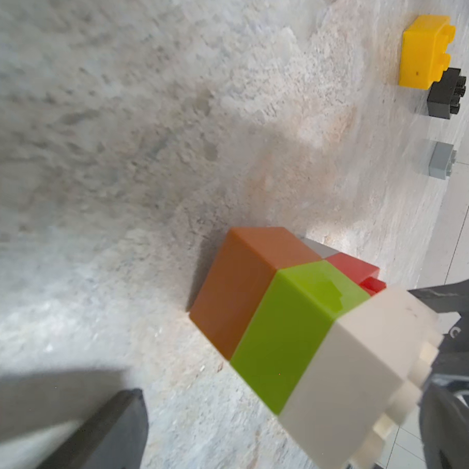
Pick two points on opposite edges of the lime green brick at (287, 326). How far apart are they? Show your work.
Actual size ≈ 1.8 cm
Opposite edges: (259, 304), (316, 349)
Size in the image = sqrt((316 - 259)^2 + (349 - 304)^2) = 73 px
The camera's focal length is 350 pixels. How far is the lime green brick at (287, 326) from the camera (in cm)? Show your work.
Depth = focal length * actual size / size in the image = 350 * 1.8 / 73 = 8.6 cm
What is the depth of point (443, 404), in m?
0.081
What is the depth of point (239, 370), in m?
0.093
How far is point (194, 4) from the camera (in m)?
0.078
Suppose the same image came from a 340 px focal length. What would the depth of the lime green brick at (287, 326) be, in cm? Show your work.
Depth = focal length * actual size / size in the image = 340 * 1.8 / 73 = 8.4 cm
